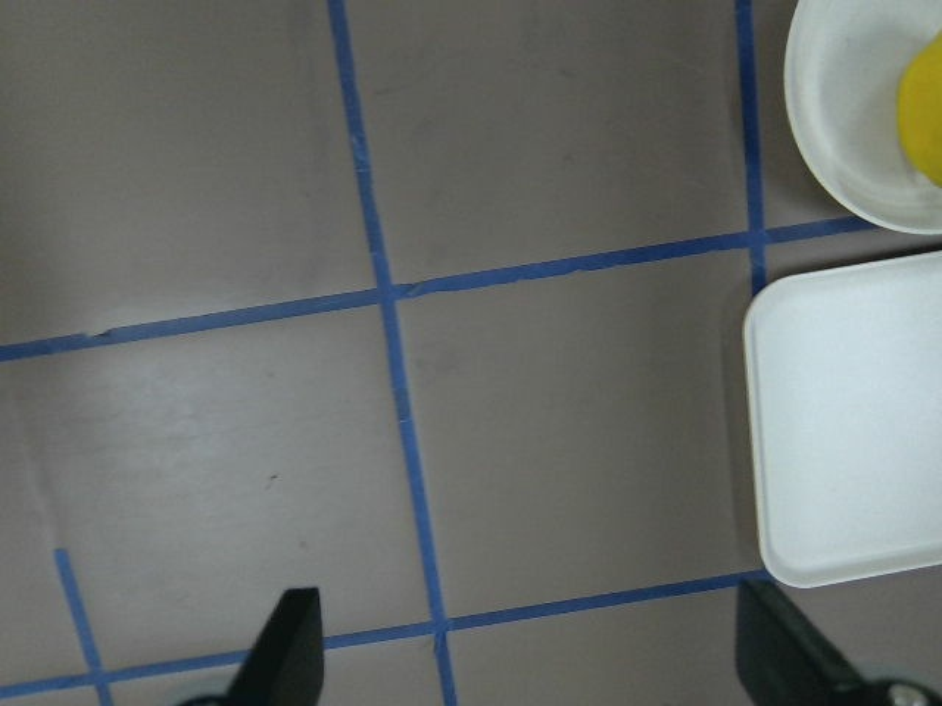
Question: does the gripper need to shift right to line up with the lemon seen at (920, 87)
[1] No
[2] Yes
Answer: [2]

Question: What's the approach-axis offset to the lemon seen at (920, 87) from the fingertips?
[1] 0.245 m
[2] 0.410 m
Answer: [1]

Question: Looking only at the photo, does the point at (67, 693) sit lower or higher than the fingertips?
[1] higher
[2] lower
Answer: [2]

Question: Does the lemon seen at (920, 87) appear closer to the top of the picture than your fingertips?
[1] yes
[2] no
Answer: [1]

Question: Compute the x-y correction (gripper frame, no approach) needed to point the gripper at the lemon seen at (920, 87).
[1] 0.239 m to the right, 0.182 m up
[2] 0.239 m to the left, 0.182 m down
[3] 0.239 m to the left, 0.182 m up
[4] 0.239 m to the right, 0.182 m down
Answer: [1]

